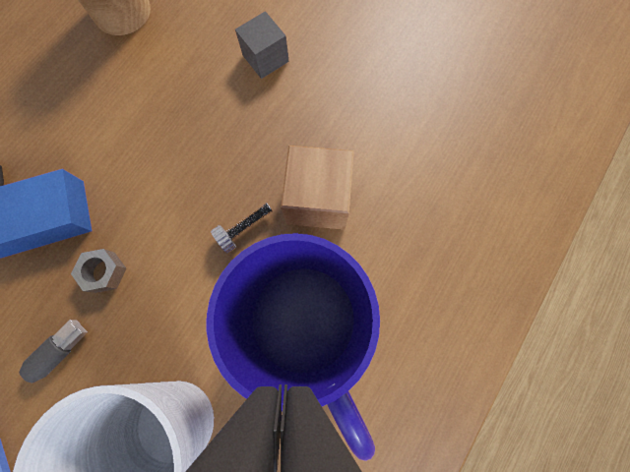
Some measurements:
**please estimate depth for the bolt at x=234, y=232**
~24.3 centimetres

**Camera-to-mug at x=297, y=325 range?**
~23.6 centimetres

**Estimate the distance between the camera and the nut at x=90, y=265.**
~24.5 centimetres

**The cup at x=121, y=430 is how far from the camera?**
~20.9 centimetres

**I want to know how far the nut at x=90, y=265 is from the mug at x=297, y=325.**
~14.6 centimetres

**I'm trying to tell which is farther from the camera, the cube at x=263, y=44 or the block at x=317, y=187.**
the cube

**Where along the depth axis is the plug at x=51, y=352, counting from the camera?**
~22.6 centimetres

